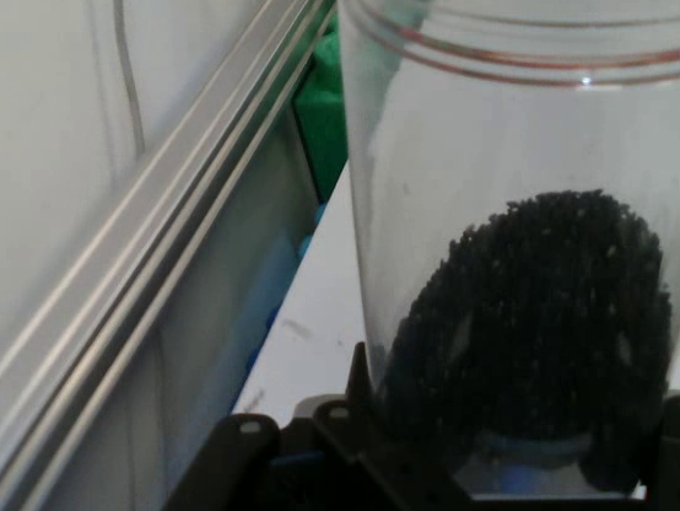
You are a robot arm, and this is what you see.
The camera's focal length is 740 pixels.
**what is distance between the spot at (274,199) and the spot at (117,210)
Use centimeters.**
around 35.0 cm

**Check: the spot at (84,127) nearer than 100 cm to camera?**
yes

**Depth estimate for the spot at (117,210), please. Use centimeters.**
around 58.9 cm

